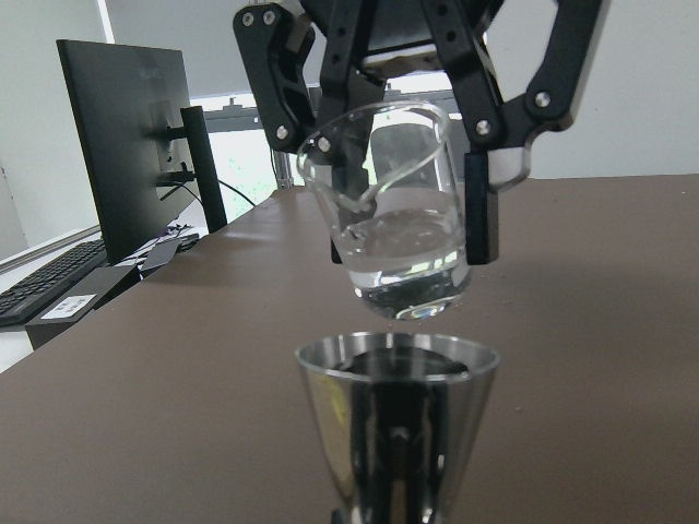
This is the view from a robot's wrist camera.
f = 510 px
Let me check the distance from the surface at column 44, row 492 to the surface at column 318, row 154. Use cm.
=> It comes to 35.9 cm.
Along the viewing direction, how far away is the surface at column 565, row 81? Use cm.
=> Maybe 15.6 cm.
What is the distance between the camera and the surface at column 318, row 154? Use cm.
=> That's 19.1 cm.
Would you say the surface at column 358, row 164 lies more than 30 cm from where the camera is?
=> No.
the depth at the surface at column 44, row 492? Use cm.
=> It's 38.0 cm away.
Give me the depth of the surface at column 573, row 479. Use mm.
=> Somewhere near 344 mm.
